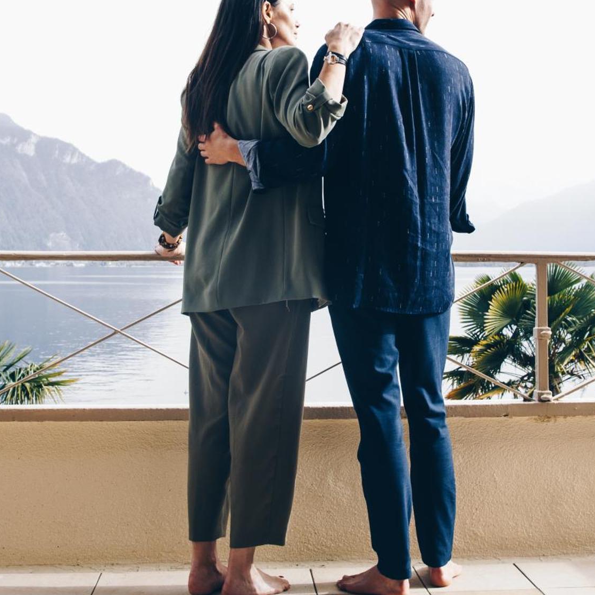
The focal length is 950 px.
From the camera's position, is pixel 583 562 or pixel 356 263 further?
pixel 583 562

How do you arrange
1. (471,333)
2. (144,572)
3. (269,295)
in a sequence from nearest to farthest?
(269,295) → (144,572) → (471,333)

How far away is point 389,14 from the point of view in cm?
233

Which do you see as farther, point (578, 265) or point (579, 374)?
point (579, 374)

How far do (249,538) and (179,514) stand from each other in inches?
15.4

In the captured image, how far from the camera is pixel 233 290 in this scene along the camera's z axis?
7.25ft

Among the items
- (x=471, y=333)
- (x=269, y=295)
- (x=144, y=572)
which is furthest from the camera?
(x=471, y=333)

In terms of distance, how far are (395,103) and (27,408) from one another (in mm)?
1288

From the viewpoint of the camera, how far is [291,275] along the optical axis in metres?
2.19

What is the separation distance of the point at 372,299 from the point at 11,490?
1.16 m

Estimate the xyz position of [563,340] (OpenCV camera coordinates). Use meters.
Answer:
(1.98, 0.32, 7.08)

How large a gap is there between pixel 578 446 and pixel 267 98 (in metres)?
1.35

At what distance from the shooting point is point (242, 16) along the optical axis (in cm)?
226

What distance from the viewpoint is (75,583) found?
251 centimetres

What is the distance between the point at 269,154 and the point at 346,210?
0.76ft

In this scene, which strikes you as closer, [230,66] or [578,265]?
[230,66]

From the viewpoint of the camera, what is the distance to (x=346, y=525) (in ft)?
8.74

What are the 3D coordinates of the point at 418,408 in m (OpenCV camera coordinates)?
(0.29, 0.27, 2.32)

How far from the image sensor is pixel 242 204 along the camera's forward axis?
2237 millimetres

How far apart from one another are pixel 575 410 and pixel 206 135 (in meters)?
1.31

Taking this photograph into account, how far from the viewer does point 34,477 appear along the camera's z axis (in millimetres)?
2625

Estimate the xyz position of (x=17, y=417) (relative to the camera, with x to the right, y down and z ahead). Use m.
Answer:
(-0.76, 0.32, 2.61)

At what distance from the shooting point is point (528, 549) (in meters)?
2.70
